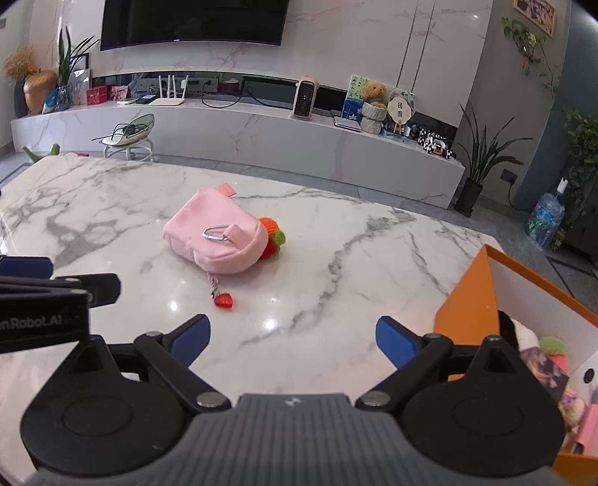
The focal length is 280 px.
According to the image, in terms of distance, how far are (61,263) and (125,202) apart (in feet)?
0.521

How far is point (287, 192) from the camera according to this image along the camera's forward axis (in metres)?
0.496

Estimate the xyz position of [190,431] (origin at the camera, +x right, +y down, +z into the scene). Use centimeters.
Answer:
(-2.0, 3.5, 4.4)

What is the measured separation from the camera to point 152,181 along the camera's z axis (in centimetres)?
45.3

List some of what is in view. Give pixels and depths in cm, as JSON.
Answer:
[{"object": "orange box", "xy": [467, 303], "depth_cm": 23.5}]

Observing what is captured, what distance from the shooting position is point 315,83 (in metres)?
1.237

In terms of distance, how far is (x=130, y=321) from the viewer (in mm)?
243

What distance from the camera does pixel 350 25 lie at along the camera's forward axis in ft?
3.859

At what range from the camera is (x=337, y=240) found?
16.03 inches

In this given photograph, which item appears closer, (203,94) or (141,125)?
(141,125)

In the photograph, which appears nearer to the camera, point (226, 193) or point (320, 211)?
point (226, 193)

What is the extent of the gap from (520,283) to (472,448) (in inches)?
11.96

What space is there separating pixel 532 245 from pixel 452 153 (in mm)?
1006

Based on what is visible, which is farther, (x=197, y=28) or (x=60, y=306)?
(x=197, y=28)

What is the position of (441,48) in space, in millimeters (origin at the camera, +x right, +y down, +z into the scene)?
(884, -1226, 1169)

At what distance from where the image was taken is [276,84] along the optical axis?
1461 mm

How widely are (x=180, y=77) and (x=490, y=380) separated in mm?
1886

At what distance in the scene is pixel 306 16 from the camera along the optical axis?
1160 mm
